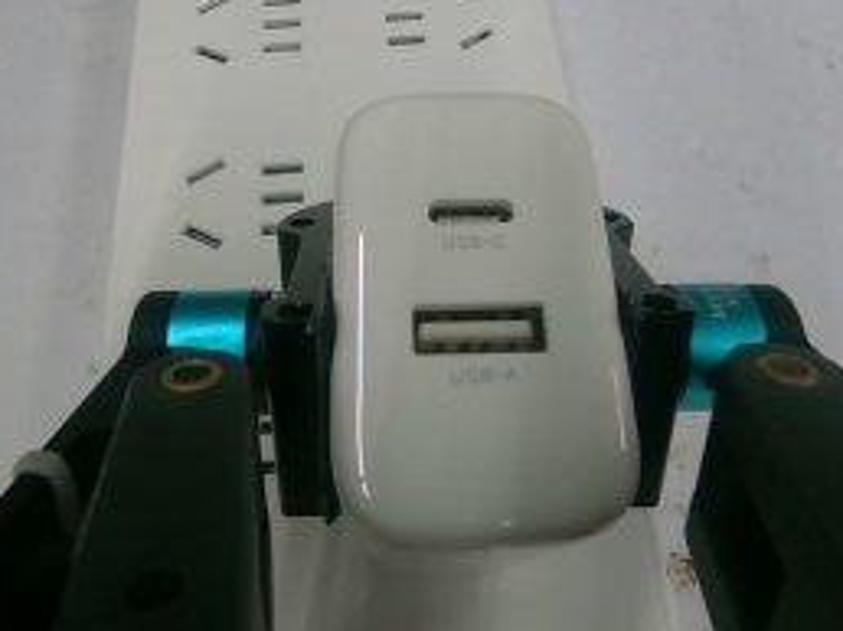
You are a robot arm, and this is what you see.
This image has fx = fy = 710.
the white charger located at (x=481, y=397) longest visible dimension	56 millimetres
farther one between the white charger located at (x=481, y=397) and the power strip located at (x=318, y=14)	The power strip
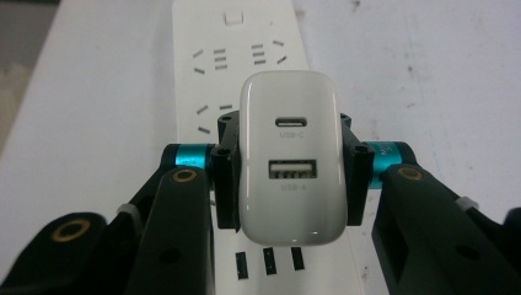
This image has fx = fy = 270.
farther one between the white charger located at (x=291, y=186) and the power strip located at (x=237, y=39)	The power strip
